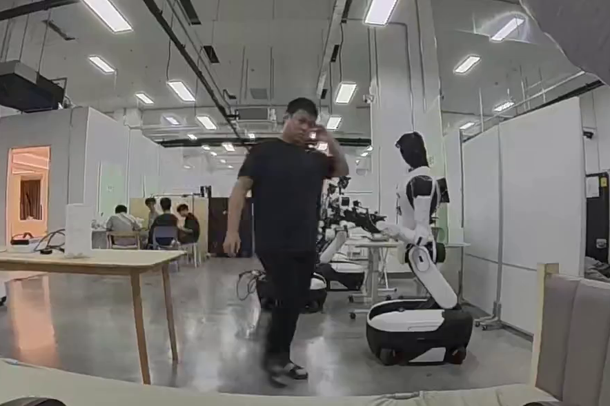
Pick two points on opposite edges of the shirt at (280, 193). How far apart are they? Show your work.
Physical size ≈ 65.3 cm
Opposite edges: (268, 251), (291, 143)
Size in the image = sqrt((291 - 268)^2 + (251 - 143)^2) = 110 px
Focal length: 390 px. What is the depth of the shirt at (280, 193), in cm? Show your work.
Distance = focal length * physical size / size in the image = 390 * 65.3 / 110 = 231.5 cm
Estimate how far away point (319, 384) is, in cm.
217.1
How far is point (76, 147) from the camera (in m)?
6.547
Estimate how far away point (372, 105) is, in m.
6.215
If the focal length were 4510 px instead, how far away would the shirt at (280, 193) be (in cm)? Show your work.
Distance = focal length * physical size / size in the image = 4510 * 65.3 / 110 = 2677.3 cm
